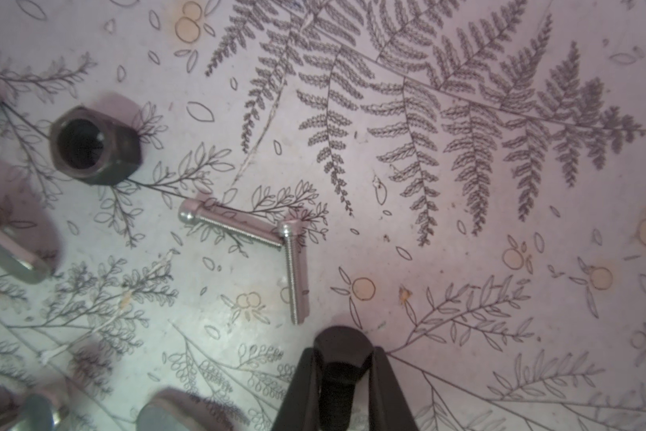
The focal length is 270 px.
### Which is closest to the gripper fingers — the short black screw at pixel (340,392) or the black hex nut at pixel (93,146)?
the short black screw

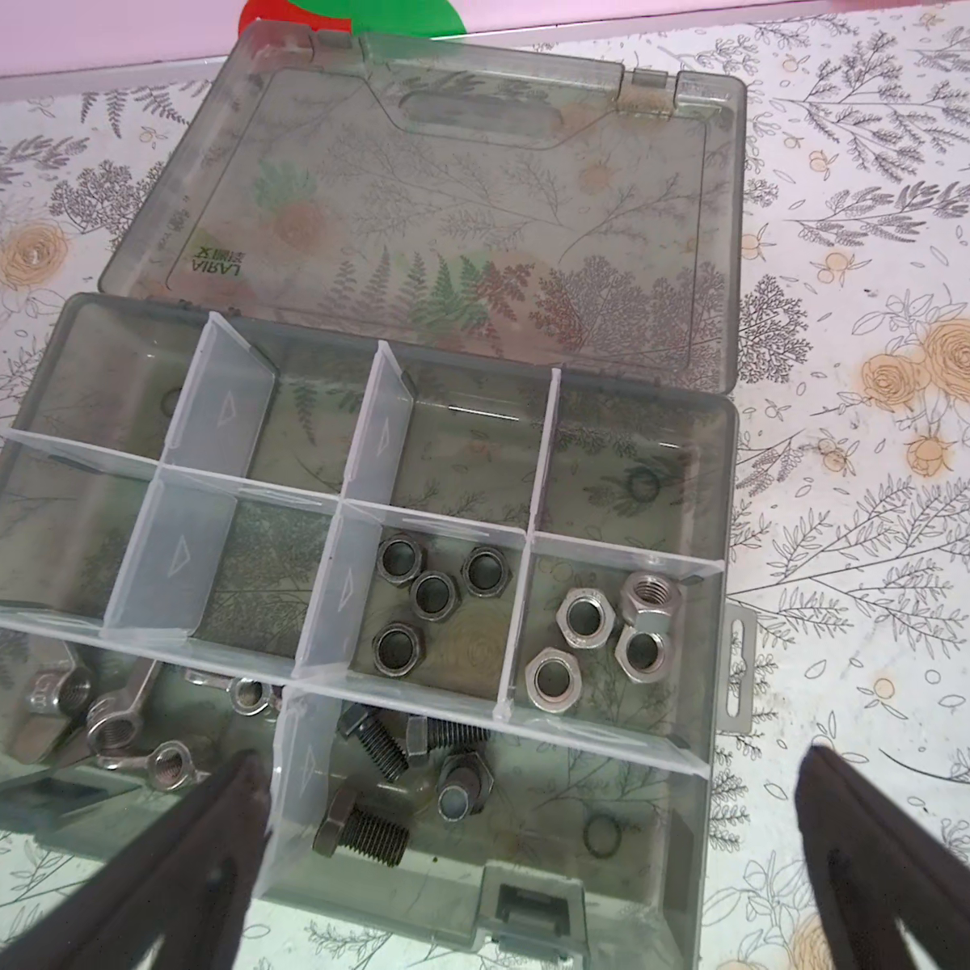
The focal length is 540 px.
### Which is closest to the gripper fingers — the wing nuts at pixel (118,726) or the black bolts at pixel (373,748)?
the black bolts

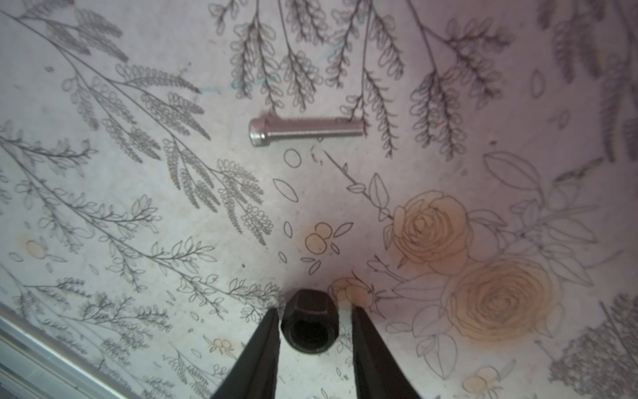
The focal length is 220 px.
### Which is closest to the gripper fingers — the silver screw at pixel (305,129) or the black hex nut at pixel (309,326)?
the black hex nut

